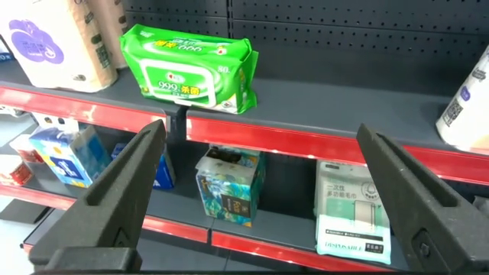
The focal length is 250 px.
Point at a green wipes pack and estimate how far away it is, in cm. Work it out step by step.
Pixel: (191, 65)
Opposite edges: (126, 61), (252, 77)
Size in the image = √((252 - 126)² + (77 - 61)²) = 127 px
Real size ≈ 19.0 cm
Depth = focal length · real size / size in the image = 250 · 19.0 / 127 = 37.4 cm
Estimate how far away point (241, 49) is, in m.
0.346
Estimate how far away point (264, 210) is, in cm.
72.9
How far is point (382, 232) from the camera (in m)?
0.619
